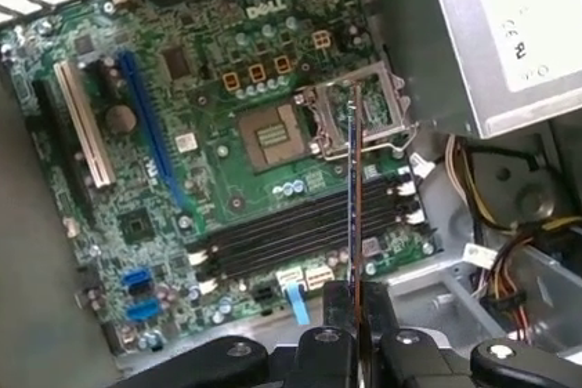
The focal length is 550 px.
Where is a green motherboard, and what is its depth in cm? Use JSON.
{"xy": [187, 120], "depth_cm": 37.6}
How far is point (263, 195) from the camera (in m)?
0.38
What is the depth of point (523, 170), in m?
0.40
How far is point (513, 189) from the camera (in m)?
0.40
